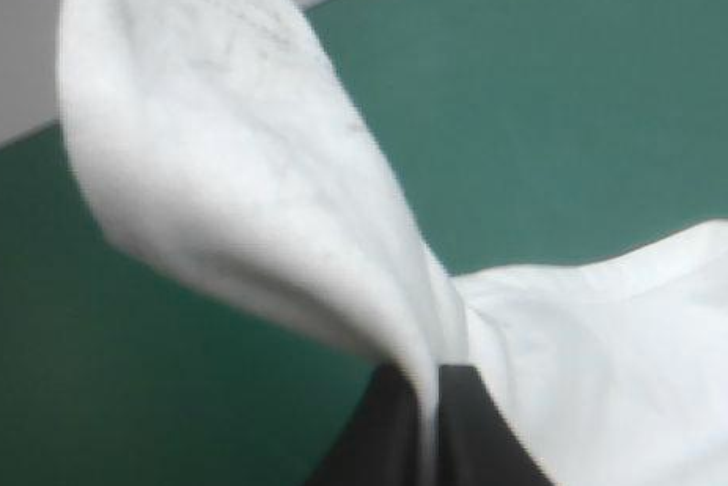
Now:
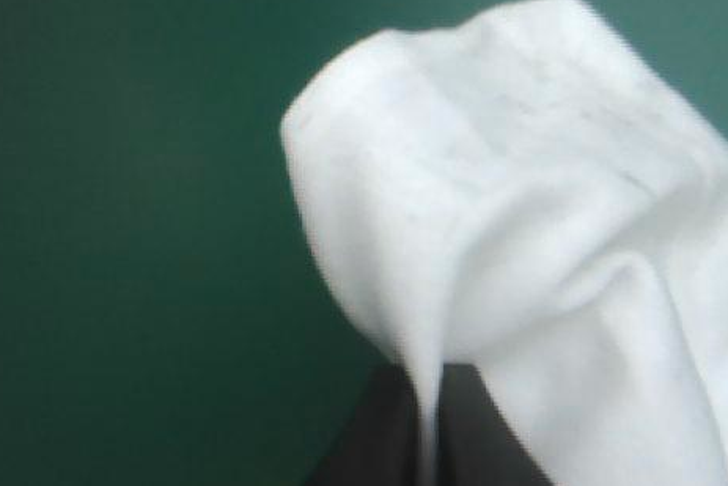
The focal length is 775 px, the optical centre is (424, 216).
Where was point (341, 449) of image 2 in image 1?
on the gripper
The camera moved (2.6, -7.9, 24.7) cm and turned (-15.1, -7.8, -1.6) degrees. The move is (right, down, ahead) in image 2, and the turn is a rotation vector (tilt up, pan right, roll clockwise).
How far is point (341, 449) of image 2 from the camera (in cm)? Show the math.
In image 1: it moves with the camera, so can't triangulate
Depth by eye ≈ 9.0 cm
